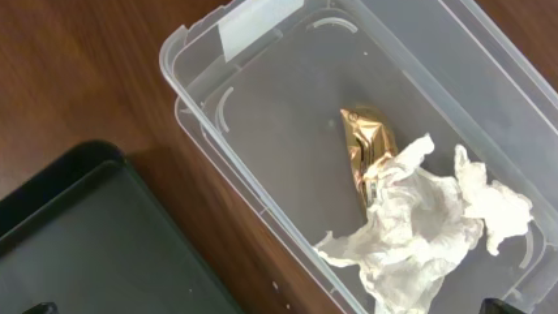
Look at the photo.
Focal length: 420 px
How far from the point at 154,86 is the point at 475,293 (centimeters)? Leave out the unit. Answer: 32.1
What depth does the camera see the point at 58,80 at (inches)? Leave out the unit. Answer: 14.0
